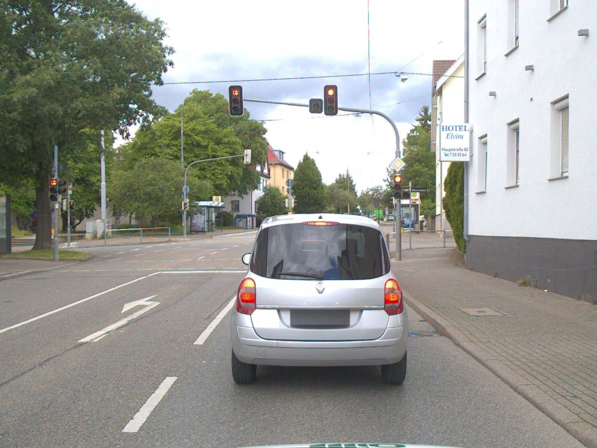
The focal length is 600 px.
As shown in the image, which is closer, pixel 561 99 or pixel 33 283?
pixel 561 99

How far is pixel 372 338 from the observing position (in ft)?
17.0

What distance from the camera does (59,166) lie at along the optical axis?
23.4 metres

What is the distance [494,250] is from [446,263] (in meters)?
4.16

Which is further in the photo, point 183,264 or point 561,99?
point 183,264

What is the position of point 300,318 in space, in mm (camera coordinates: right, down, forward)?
(22, 792, 5319)

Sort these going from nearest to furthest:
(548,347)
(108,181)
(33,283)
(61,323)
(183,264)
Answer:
(548,347) → (61,323) → (33,283) → (183,264) → (108,181)

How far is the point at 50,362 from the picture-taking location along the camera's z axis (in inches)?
261

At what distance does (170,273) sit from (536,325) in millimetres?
11908

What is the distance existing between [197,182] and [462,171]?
117ft

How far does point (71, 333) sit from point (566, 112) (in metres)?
9.39

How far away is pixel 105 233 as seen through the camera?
46.3 metres

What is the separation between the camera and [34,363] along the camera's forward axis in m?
6.58

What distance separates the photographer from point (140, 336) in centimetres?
802

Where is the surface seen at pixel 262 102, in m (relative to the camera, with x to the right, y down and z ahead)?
(-1.30, -4.25, 22.18)

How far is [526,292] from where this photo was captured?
11.4 m

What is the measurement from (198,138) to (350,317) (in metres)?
59.4

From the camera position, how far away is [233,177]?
216 feet

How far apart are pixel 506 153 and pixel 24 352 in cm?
1091

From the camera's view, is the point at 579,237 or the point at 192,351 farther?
the point at 579,237

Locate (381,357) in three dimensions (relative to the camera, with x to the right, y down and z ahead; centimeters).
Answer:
(71, 109, 517)

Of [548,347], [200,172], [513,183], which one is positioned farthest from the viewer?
[200,172]

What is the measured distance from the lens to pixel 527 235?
494 inches
